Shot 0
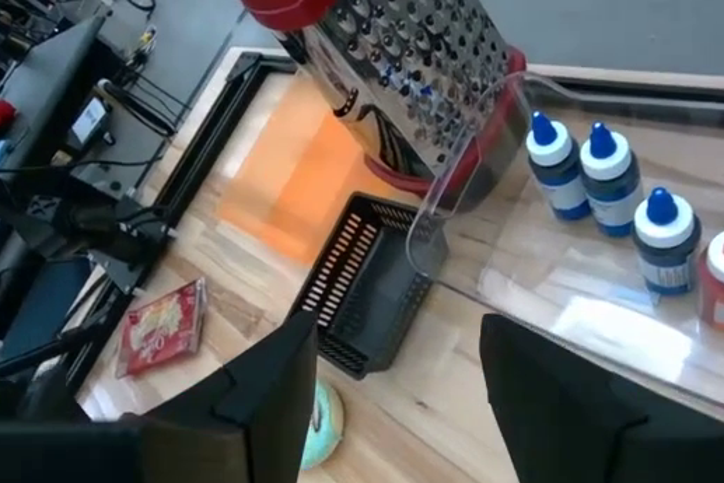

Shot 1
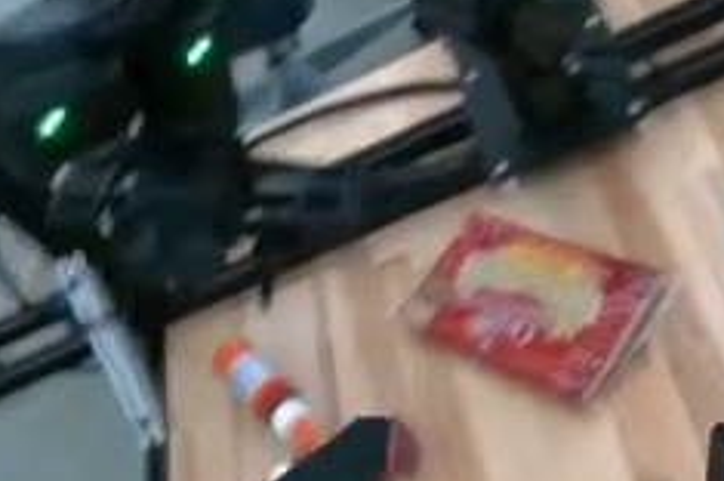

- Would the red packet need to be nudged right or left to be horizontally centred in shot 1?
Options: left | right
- left
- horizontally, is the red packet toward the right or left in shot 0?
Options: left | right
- left
